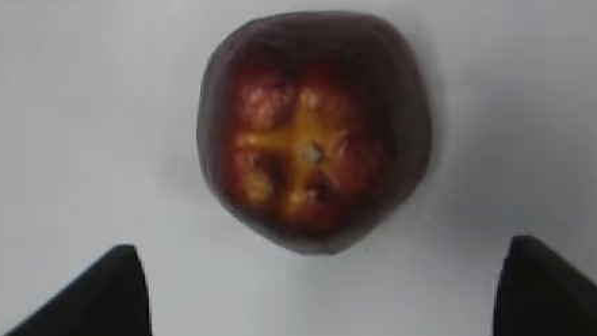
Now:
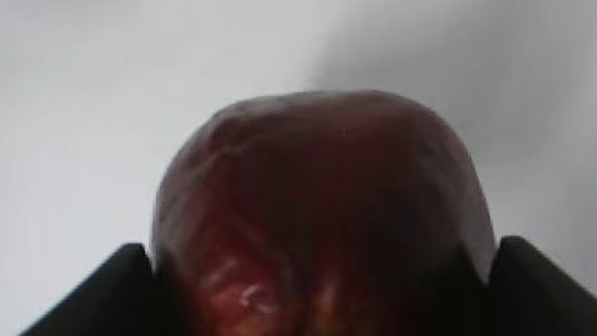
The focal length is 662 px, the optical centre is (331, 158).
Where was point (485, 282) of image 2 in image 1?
on the gripper
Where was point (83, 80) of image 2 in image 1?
[39, 38]
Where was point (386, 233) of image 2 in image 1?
moved
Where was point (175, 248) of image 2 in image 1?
on the gripper
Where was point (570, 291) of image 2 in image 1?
on the gripper
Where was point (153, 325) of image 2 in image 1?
on the gripper
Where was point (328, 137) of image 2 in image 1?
moved
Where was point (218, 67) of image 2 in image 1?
[180, 0]
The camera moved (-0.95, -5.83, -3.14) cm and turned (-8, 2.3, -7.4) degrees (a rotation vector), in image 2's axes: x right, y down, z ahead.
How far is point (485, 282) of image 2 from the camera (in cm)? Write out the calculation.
Match in image 1: it moves with the camera, so can't triangulate
Depth by eye ≈ 11.6 cm
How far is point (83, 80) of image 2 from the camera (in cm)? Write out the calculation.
Match in image 1: (39, 38)
Lens distortion: small
Without the rotation = (39, 38) rotated by (8, -2.3, 7.4) degrees = (19, -105)
Shift in y = -105 - 80 = -185 px
Pixels from centre = -105 - 158 = -263 px
Depth = (focal length × move down - pixels from centre × move ahead) / shift = (662 × (-5.83) - (-263) × (-3.14)) / (-185) = (-3859.46 - 825.82) / (-185) = -4685.28 / (-185) = 25.3 cm
